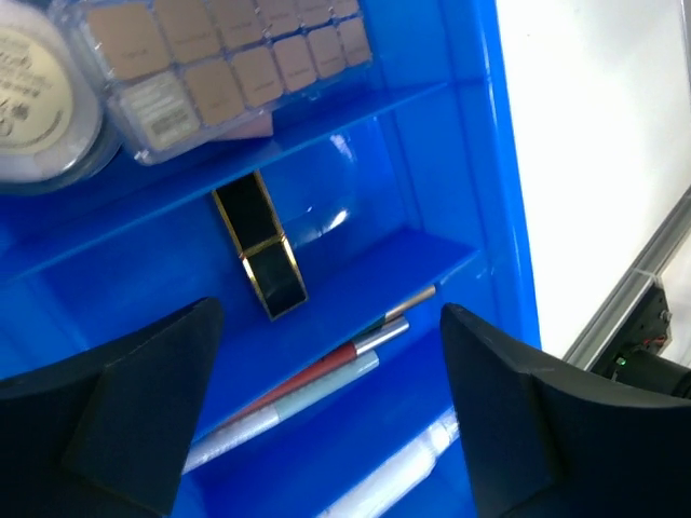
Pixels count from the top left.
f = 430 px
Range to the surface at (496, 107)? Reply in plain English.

I'd say 166 mm.

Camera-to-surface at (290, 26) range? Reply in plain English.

Estimated at 166 mm.

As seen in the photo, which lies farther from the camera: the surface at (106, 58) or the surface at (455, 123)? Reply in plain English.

The surface at (455, 123) is deeper.

